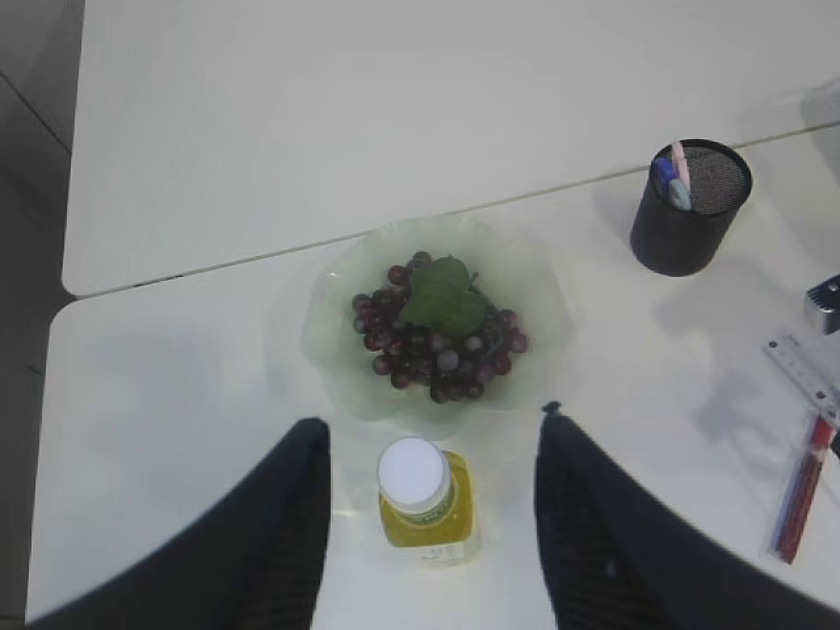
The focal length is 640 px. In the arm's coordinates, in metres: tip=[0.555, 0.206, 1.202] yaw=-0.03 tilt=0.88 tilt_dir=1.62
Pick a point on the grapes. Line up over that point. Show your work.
Grapes: pixel (440, 348)
Going straight down, the gripper lands at: (478, 610)
Offset right in the image ~ -0.023 m
Offset up in the image ~ 0.200 m
Image right, in the arm's axes = (cos(yaw), sin(yaw)) = (cos(-0.03), sin(-0.03)) = (1.000, -0.030)
Image up, in the arm's axes = (-sin(yaw), cos(yaw)) = (0.030, 1.000)
Move = offset right * image right + offset up * image up = -0.023 * (1.000, -0.030) + 0.200 * (0.030, 1.000) = (-0.017, 0.201) m
Target = tip + move = (0.555, 0.206) + (-0.017, 0.201) = (0.538, 0.407) m
Distance to move = sqrt((-0.017)**2 + 0.201**2) = 0.202 m
Lined up to begin with (within 0.02 m)? 0.202 >= 0.02, so no
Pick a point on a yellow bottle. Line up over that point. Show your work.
Yellow bottle: pixel (424, 499)
Going straight down, the gripper lands at: (478, 610)
Offset right in the image ~ -0.023 m
Offset up in the image ~ 0.043 m
Image right, in the arm's axes = (cos(yaw), sin(yaw)) = (cos(-0.03), sin(-0.03)) = (1.000, -0.030)
Image up, in the arm's axes = (-sin(yaw), cos(yaw)) = (0.030, 1.000)
Move = offset right * image right + offset up * image up = -0.023 * (1.000, -0.030) + 0.043 * (0.030, 1.000) = (-0.022, 0.044) m
Target = tip + move = (0.555, 0.206) + (-0.022, 0.044) = (0.533, 0.250) m
Distance to move = sqrt((-0.022)**2 + 0.044**2) = 0.049 m
Lined up to begin with (within 0.02 m)? 0.049 >= 0.02, so no
